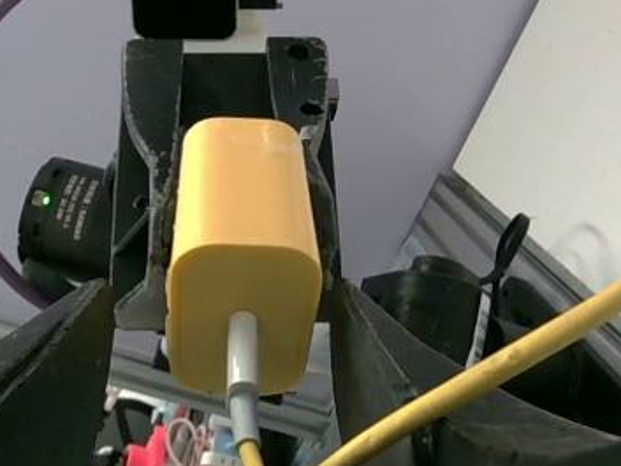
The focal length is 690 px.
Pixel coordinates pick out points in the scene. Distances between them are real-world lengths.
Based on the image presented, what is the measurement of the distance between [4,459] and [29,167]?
0.587m

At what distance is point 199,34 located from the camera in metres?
0.271

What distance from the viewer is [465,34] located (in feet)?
2.167

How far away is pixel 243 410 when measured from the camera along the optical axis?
0.385 ft

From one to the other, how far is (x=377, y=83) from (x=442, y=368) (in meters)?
0.589

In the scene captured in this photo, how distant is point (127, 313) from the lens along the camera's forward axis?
0.660 feet

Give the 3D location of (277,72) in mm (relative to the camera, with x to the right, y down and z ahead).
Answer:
(-12, -54, 234)

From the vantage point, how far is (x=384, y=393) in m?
0.094

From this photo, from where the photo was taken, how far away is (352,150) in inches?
27.04

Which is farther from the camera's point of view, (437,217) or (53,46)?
(437,217)

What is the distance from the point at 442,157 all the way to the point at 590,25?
19.0cm

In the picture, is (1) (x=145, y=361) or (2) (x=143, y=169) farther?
(1) (x=145, y=361)

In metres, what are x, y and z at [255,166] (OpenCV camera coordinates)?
(-0.011, -0.013, 0.138)

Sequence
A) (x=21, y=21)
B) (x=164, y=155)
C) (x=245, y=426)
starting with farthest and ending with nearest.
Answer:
1. (x=21, y=21)
2. (x=164, y=155)
3. (x=245, y=426)

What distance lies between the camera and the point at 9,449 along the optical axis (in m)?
0.084

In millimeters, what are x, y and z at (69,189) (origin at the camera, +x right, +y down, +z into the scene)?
(-109, -20, 303)

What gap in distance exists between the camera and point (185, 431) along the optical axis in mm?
1030

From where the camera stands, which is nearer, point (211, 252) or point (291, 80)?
point (211, 252)

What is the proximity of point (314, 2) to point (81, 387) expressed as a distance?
559mm

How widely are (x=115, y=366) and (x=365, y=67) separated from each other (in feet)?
1.226

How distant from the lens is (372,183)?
70.4 centimetres

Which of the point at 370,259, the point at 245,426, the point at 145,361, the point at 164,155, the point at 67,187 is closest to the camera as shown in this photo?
the point at 245,426

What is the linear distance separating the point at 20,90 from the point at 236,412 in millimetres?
556
